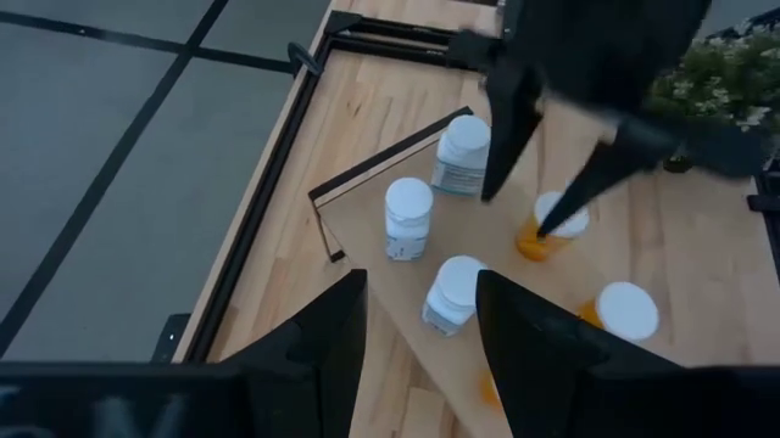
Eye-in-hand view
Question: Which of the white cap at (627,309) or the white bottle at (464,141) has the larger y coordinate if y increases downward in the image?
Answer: the white cap

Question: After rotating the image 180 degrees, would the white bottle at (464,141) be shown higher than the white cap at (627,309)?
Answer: no

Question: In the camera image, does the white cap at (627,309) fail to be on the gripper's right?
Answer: no

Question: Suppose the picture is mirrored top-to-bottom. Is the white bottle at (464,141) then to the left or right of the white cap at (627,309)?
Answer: left

